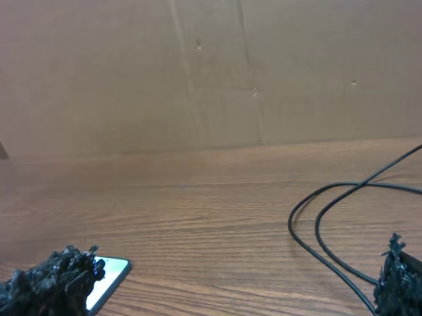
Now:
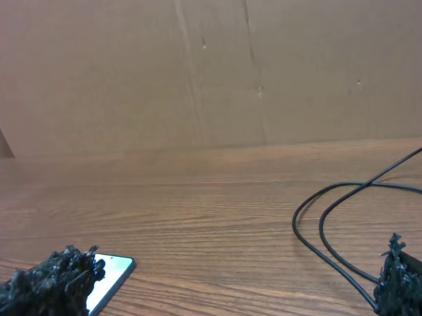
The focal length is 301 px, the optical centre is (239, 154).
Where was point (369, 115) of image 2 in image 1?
[365, 115]
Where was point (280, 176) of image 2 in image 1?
[276, 176]
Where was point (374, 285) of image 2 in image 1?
[370, 285]
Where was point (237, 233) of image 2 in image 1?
[233, 234]
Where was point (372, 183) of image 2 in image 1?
[367, 183]
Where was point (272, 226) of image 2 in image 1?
[268, 227]
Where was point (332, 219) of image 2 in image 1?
[328, 219]
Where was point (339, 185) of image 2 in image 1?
[335, 185]
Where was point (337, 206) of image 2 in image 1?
[333, 206]
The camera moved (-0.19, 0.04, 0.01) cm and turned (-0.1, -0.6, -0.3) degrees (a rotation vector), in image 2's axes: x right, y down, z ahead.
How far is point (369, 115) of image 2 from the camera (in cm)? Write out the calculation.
Same point in image 1: (365, 115)
Lens distortion: small
Corrected for the turn = (365, 115) rotated by (0.1, 0.6, 0.3) degrees = (369, 115)
Parallax in x = 369 − 369 = 0 px, too small to triangulate
Estimated depth ≈ 56.8 cm
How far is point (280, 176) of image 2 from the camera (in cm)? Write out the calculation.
Same point in image 1: (276, 176)
Lens distortion: small
Corrected for the turn = (276, 176) rotated by (0.1, 0.6, 0.3) degrees = (279, 176)
Parallax in x = 279 − 280 = -1 px, too small to triangulate
Estimated depth ≈ 52.4 cm
